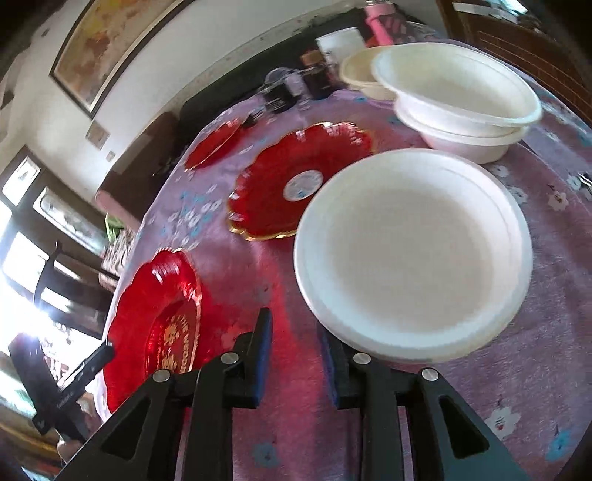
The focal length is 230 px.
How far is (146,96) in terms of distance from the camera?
1.306m

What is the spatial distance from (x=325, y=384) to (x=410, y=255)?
0.309ft

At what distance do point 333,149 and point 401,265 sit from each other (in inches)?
6.35

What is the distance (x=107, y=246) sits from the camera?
89.05 inches

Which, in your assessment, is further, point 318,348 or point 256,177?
point 256,177

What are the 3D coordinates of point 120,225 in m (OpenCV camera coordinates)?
(-2.005, -0.356, 2.090)

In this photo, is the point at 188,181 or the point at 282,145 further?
the point at 188,181

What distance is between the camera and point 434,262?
11.7 cm

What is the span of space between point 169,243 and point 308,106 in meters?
0.336

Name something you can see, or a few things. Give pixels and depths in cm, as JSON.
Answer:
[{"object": "red plates", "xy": [156, 326], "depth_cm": 23.9}, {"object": "white bowl", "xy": [411, 251], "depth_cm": 12.2}]

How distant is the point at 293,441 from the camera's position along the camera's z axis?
0.362 ft

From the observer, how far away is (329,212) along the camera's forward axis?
5.43 inches

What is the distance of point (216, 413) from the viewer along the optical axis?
0.051 meters

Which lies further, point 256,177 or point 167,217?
point 167,217

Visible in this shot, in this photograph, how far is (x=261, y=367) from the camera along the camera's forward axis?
77mm

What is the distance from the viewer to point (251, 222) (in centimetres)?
21.7

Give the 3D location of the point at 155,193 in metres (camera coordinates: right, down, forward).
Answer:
(-0.918, -0.419, 1.294)

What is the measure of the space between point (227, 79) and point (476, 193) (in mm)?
1703
